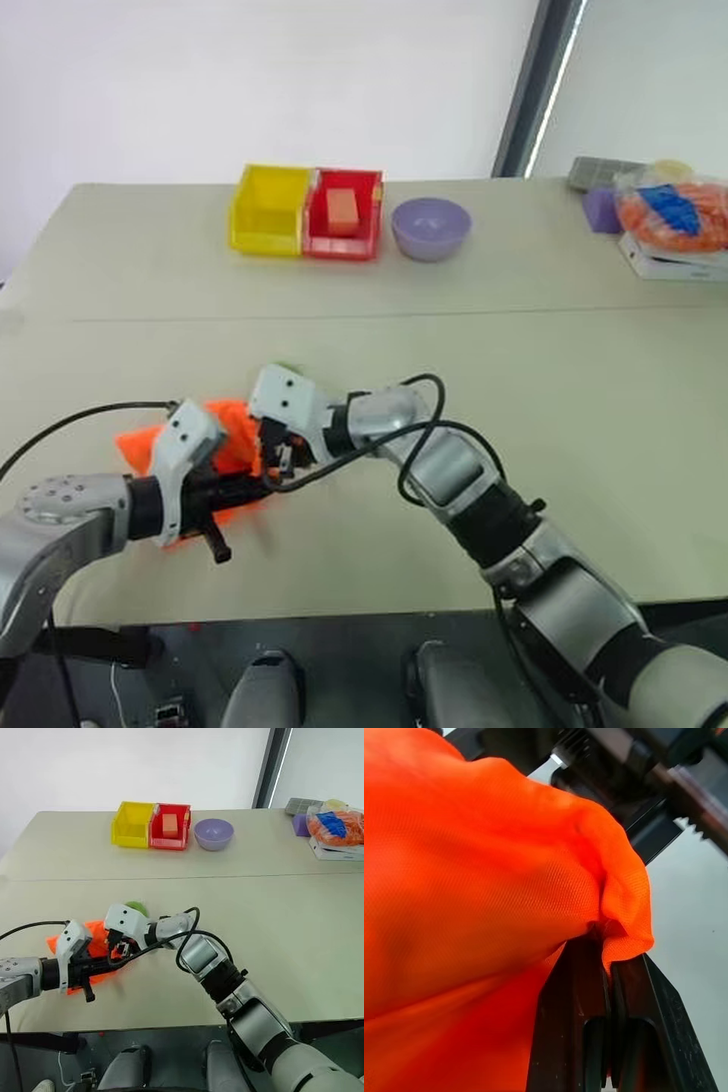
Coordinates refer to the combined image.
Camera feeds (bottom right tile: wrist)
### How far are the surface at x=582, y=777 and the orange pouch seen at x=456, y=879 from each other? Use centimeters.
5.5 cm

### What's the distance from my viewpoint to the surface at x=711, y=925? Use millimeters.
181 mm

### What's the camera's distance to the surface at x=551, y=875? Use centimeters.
6.8 cm

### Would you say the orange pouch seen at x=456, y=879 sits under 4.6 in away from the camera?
yes

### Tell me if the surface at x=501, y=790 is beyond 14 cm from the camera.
no

